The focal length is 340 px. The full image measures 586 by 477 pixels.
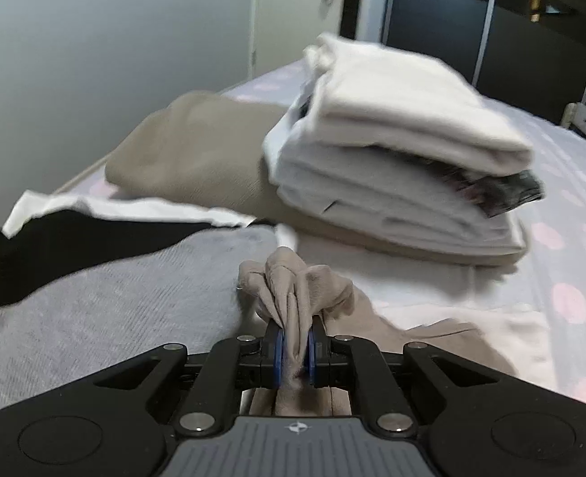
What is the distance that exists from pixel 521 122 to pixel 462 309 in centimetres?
114.1

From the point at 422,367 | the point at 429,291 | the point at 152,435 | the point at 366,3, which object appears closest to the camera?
the point at 152,435

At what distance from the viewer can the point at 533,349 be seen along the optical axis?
0.222 metres

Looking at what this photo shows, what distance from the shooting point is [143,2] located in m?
1.150

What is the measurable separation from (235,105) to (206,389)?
47.3 centimetres

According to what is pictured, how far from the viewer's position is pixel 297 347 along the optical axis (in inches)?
5.22

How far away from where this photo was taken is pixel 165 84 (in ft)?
5.093

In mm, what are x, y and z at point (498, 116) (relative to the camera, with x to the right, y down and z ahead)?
(189, -114, 257)

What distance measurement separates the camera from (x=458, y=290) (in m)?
0.324

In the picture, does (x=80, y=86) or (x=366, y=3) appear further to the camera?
(x=366, y=3)

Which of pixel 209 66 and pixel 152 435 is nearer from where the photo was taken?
pixel 152 435

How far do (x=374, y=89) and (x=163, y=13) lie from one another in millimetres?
1605

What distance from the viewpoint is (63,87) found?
984 mm

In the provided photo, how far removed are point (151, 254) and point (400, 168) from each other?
214 millimetres

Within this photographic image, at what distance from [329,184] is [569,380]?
0.324 m

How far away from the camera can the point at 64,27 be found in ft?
2.802

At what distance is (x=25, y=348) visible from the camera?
13.2 centimetres

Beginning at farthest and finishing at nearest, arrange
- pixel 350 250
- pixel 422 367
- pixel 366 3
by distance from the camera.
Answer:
pixel 366 3 > pixel 350 250 > pixel 422 367

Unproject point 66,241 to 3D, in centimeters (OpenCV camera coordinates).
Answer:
(-16.1, 0.2, 20.2)

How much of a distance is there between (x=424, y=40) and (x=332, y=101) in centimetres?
225.5

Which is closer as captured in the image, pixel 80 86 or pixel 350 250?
pixel 350 250

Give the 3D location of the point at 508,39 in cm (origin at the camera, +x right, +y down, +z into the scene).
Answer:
(145.1, -136.0, 164.9)

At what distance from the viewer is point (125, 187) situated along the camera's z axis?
0.375 m
